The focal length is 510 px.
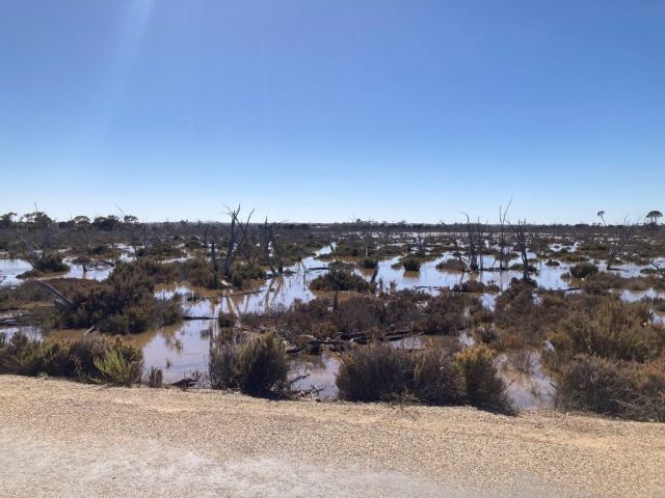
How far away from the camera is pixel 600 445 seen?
5.43m

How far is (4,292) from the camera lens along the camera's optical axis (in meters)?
19.5

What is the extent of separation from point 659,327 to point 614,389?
520 cm

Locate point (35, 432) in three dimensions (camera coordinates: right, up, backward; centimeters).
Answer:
(-322, -199, -551)

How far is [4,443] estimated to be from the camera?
16.9 ft

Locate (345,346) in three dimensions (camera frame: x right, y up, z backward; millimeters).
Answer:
(317, -2373, -12383)

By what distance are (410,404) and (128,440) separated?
3879 millimetres

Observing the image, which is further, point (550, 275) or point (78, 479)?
point (550, 275)

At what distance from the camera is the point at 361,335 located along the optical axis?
1335cm

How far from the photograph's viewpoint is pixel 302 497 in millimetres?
4148

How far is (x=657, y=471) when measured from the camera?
185 inches

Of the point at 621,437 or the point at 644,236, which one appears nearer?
the point at 621,437

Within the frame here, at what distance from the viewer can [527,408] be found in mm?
7906

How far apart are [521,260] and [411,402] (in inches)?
1388

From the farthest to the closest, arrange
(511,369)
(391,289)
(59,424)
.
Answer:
(391,289), (511,369), (59,424)

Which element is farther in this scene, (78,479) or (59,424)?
(59,424)

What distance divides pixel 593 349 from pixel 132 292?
13.3m

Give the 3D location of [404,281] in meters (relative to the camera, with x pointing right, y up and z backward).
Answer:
(3.93, -1.78, -27.58)

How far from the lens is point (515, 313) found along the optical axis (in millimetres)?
16188

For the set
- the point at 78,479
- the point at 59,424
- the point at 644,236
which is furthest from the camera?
the point at 644,236

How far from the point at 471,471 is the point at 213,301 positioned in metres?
17.0

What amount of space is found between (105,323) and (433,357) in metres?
10.6

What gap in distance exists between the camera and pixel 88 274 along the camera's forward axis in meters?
29.3
